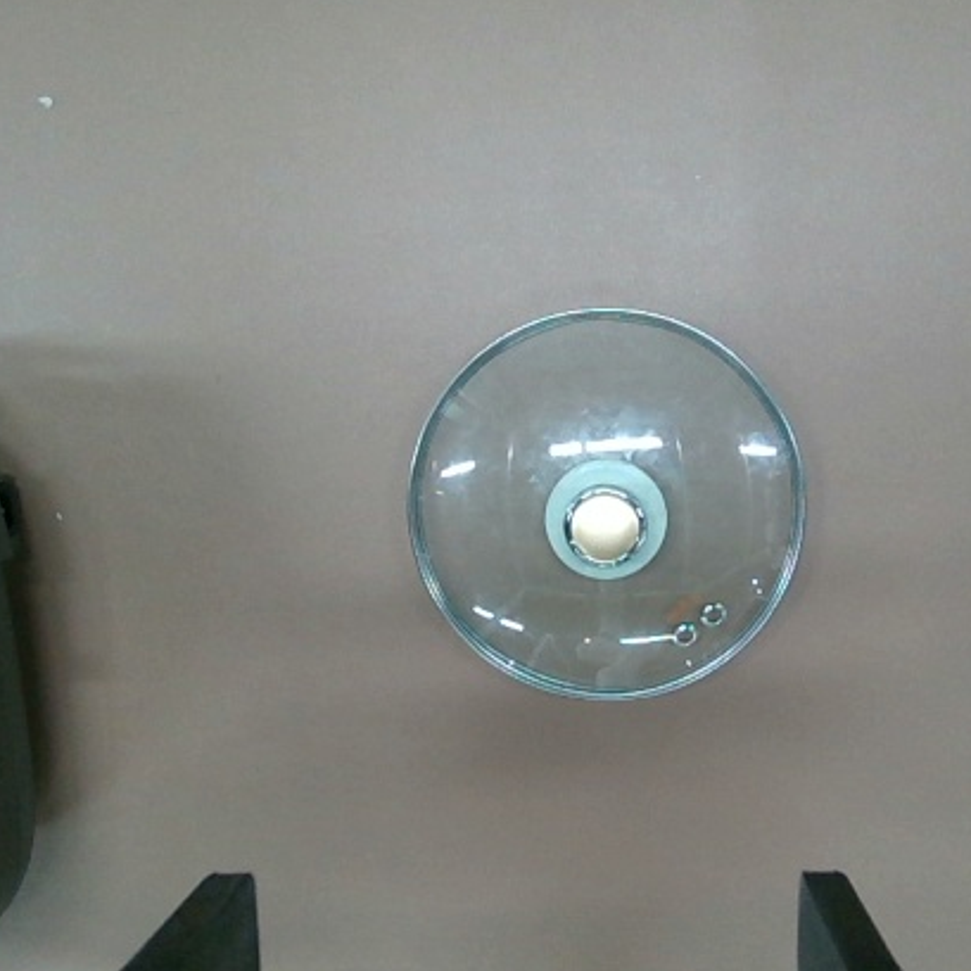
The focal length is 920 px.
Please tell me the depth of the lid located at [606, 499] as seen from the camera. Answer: 513mm
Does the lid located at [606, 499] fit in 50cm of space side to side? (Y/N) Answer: Y
